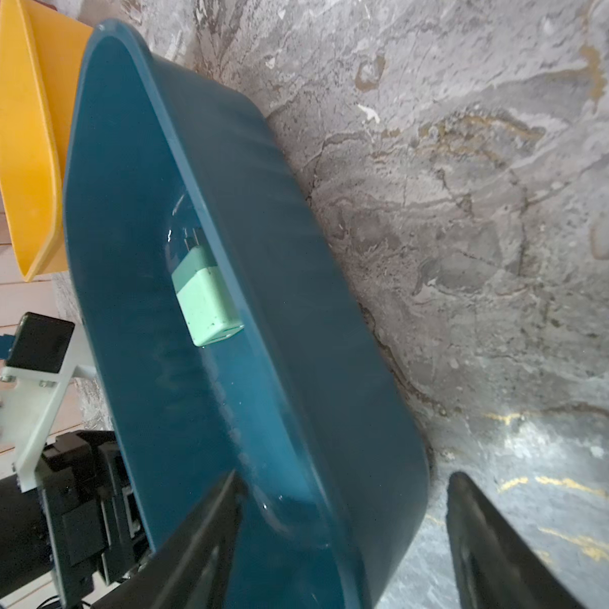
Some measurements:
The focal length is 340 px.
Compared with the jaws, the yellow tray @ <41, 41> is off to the left.
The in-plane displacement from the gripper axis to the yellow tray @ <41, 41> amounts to 20.4 cm left and 13.1 cm up.
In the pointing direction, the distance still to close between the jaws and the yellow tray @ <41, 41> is 20.8 cm.
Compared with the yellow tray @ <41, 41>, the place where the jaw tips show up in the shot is lower.
